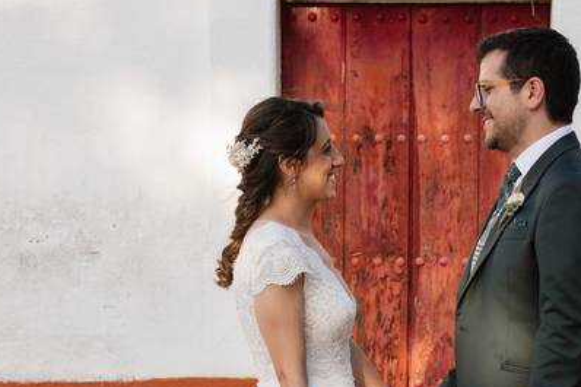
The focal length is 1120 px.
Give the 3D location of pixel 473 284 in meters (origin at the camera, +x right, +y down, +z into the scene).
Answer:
(0.52, 0.26, 3.13)

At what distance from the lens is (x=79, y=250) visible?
4.98 metres

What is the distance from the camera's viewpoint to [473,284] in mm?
3126

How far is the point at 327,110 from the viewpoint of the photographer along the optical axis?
5158mm

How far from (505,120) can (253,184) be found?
75 centimetres

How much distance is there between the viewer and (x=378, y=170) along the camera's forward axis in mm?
5127

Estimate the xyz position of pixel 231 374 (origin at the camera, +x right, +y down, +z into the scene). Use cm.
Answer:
(-26, 79, 489)

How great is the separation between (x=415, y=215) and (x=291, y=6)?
1.10 metres

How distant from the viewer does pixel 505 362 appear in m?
3.00

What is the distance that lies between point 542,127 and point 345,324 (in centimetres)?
79

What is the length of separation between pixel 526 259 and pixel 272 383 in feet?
2.64

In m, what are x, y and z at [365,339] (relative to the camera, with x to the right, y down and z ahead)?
(0.35, 0.67, 5.12)

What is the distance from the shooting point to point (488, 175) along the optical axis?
5.07 meters

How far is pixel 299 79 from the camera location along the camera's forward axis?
5.17m

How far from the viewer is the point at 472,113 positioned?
5127 millimetres

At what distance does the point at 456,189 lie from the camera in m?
5.09

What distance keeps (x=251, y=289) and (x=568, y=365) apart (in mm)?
892
